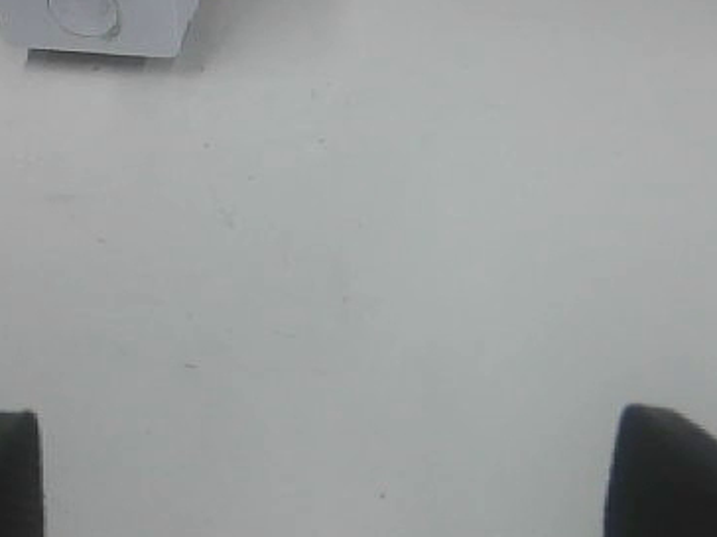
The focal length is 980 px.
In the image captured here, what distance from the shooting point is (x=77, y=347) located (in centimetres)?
41.9

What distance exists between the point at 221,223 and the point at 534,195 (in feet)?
0.507

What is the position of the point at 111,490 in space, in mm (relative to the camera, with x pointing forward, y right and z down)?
(379, -95, 85)

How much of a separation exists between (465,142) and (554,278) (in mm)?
94

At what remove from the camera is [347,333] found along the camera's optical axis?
43.0 cm

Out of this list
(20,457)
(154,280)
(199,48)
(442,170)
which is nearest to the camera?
(20,457)

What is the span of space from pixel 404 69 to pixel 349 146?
7.0cm

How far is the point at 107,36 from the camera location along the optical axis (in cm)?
50.1

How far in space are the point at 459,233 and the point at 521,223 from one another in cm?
3.1

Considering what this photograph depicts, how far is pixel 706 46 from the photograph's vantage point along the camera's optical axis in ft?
1.870

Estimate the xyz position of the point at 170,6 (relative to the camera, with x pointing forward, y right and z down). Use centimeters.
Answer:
(48.7, -9.5, -13.2)

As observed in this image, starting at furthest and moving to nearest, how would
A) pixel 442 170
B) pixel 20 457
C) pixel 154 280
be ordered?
pixel 442 170 → pixel 154 280 → pixel 20 457

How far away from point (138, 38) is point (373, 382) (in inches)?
8.81

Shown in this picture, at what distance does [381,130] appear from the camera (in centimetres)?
51.0

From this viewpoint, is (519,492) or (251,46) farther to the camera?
(251,46)

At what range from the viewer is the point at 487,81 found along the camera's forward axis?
53.9cm

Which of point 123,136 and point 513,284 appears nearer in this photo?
point 513,284

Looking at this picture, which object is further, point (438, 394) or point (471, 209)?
point (471, 209)

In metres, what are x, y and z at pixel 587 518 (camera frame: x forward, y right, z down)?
(0.383, 0.087, 0.095)

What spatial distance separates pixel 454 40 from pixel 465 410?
24.3cm

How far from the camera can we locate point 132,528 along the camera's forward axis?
37.0cm

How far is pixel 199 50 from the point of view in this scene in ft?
1.783

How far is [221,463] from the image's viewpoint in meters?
0.388
